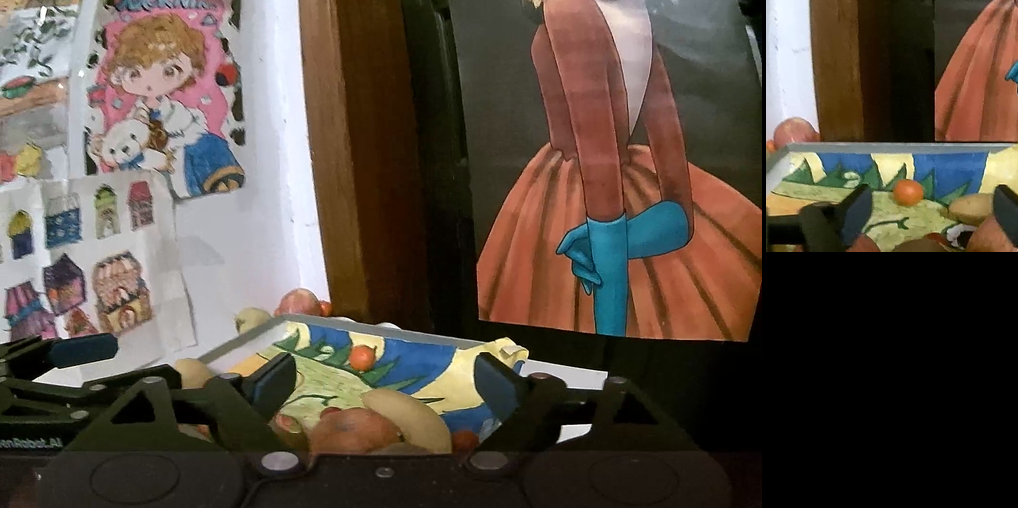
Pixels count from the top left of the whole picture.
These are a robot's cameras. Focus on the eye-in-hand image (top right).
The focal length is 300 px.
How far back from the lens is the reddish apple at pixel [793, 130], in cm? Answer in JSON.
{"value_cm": 40.3}
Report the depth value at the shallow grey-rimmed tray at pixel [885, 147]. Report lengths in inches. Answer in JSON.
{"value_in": 15.5}
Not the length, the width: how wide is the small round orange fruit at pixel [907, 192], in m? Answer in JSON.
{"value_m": 0.033}
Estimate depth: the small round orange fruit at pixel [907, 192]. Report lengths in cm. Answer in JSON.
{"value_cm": 31.3}
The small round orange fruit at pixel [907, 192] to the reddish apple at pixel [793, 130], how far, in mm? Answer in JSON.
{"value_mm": 205}
